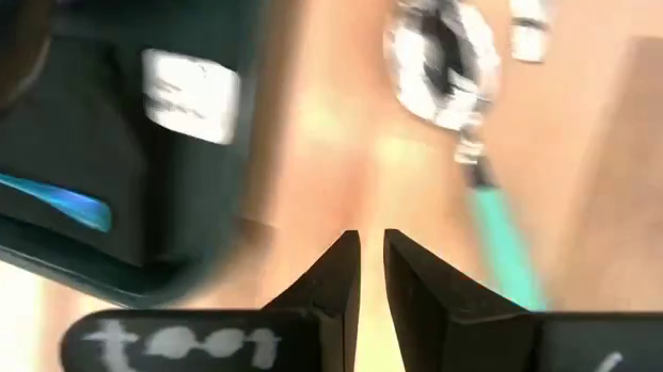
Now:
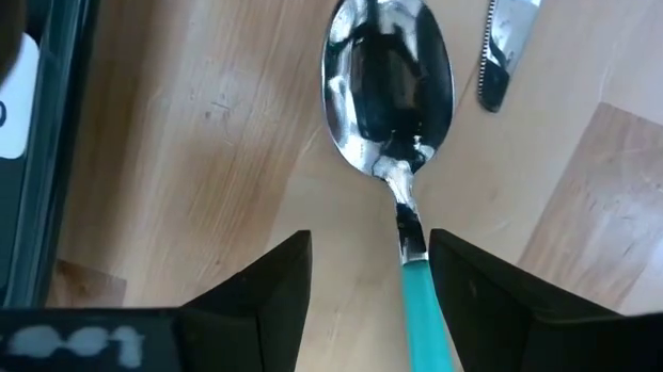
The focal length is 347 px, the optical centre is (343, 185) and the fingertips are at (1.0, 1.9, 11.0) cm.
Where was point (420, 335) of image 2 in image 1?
[487, 239]
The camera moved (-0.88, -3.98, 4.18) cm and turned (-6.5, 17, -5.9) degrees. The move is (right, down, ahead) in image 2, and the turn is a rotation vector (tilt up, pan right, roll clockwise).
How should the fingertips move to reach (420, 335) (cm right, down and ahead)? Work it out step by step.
Match in image 1: (487, 239)
Lens distortion: small
Without the rotation = (487, 239) rotated by (6.5, -17, 5.9) degrees = (372, 205)
Shift in y = 205 - 335 = -130 px
Pixels from centre = 205 - 185 = 20 px
Depth = (focal length × move down - pixels from centre × move ahead) / shift = (347 × (-3.98) - 20 × 4.18) / (-130) = (-1381.06 - 83.6) / (-130) = -1464.66 / (-130) = 11.3 cm
Right of the camera = (x - centre x) × depth / focal length = (420 - 343) × 11.3 / 347 = 2.5 cm
Down from the camera = (y - centre y) × depth / focal length = (335 - 185) × 11.3 / 347 = 4.9 cm
From the fingertips = (right, down, depth) - fingertips = (2.5, 4.9, 11.3) - (1.0, 1.9, 11.0) = (1.5, 3.0, 0.3) cm
Would the fingertips close on that exact spot? no
